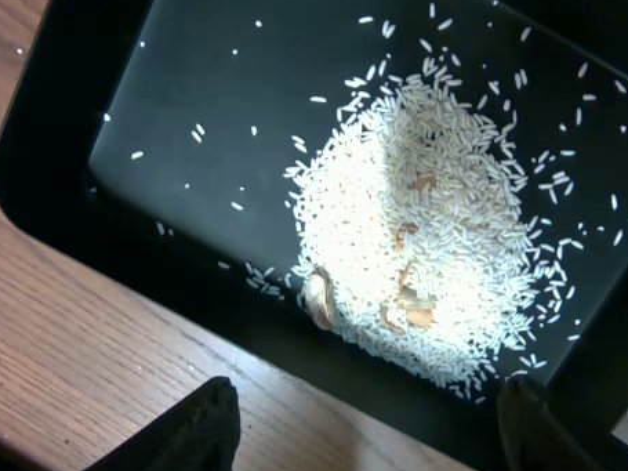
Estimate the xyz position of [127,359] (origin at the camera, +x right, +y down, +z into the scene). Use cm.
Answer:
(-9.6, 6.5, 24.4)

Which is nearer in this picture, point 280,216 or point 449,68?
point 449,68

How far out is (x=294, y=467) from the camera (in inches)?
9.47

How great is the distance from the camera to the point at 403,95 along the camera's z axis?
0.647 feet

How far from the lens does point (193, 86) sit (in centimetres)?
21.3

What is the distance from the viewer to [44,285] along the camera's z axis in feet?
0.803

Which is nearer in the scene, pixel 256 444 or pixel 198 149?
pixel 198 149

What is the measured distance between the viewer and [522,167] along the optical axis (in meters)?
0.193

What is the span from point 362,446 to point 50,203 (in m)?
0.190

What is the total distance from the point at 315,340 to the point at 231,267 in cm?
5.4

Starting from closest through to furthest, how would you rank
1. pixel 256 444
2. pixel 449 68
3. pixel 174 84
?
pixel 449 68 < pixel 174 84 < pixel 256 444

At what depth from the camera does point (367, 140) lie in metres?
0.202

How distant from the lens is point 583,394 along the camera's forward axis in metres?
0.190

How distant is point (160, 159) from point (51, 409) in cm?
15.1

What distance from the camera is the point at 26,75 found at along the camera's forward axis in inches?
7.15

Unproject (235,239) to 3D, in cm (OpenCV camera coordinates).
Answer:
(-3.7, 0.2, 22.1)

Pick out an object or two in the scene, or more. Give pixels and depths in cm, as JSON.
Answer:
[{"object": "rice", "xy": [417, 227], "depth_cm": 20.2}]

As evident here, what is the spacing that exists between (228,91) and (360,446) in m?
0.189
